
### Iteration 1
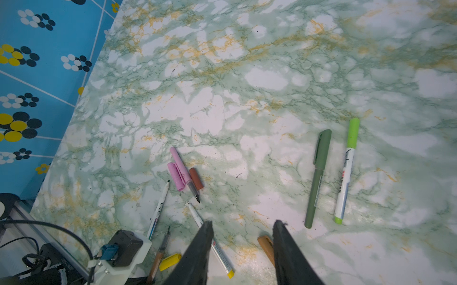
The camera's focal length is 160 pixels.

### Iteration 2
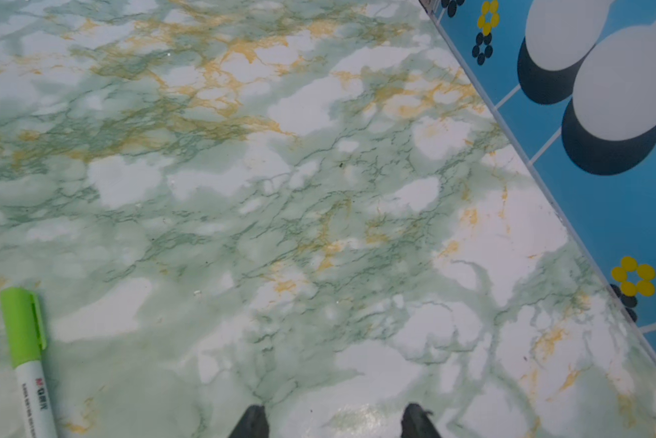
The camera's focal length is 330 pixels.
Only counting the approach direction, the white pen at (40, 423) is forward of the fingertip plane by forty-one millimetres.
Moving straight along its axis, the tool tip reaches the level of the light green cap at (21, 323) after seventy-four millimetres.
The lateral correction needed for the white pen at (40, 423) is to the left.
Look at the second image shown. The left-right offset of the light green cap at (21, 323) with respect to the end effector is one hundred fifty-nine millimetres to the left.
